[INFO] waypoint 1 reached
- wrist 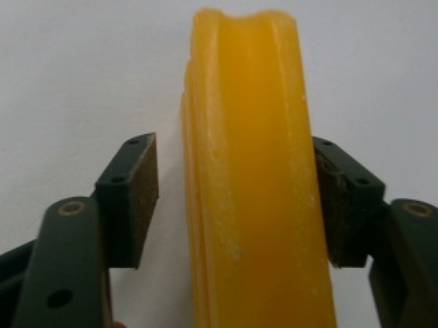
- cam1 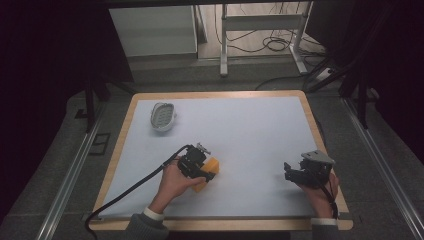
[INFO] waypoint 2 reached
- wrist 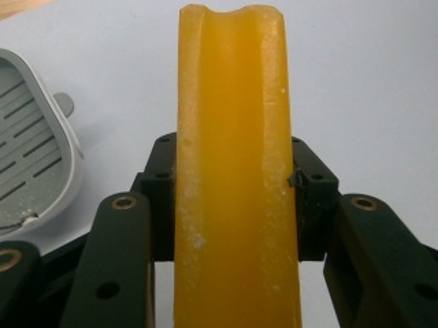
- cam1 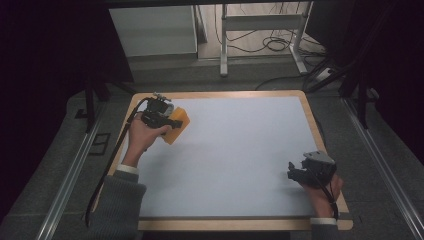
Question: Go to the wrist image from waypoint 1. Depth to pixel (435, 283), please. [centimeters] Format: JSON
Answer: {"result_cm": 5.4}

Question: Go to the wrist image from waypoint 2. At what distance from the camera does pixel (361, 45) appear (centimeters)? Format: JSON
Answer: {"result_cm": 31.5}

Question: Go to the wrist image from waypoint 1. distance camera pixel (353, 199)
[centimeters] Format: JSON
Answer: {"result_cm": 7.4}

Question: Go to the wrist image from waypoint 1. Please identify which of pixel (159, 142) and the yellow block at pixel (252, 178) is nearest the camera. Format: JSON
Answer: {"result": "yellow block at pixel (252, 178)"}

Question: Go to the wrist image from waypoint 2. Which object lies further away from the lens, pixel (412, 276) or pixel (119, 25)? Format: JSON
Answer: {"result": "pixel (119, 25)"}

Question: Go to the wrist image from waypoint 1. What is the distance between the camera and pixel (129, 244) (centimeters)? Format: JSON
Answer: {"result_cm": 8.0}

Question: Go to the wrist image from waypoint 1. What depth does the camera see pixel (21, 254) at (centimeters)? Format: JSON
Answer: {"result_cm": 6.7}

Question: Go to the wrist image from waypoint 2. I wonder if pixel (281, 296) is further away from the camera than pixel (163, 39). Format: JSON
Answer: {"result": false}

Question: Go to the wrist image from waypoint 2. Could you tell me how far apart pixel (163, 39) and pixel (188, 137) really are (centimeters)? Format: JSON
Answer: {"result_cm": 23.0}

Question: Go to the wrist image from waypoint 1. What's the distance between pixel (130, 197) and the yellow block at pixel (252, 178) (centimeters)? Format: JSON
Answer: {"result_cm": 3.2}

